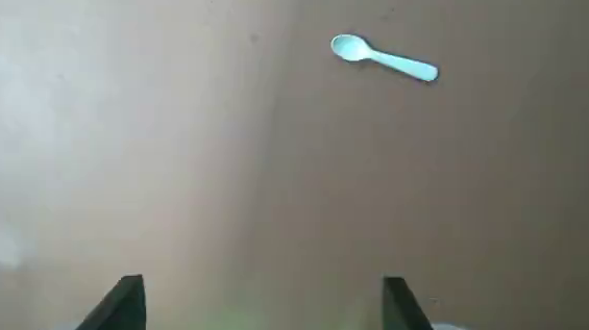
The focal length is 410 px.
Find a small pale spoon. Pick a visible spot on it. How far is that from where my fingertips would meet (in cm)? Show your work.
Where the fingertips would meet: pixel (266, 281), depth ≈ 15.6 cm
Small pale spoon: pixel (385, 58), depth ≈ 56.8 cm
Ahead = object depth - fingertip depth = 56.8 - 15.6 = 41.2 cm
Right of the fingertips ≈ 14.4 cm
Down from the fingertips ≈ -17.0 cm
Straight-line distance = √(ahead² + right² + down²) = √(41.2² + 14.4² + (-17.0)²) = 46.8 cm
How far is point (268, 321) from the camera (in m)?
0.678
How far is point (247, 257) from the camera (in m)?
0.647
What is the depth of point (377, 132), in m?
0.596
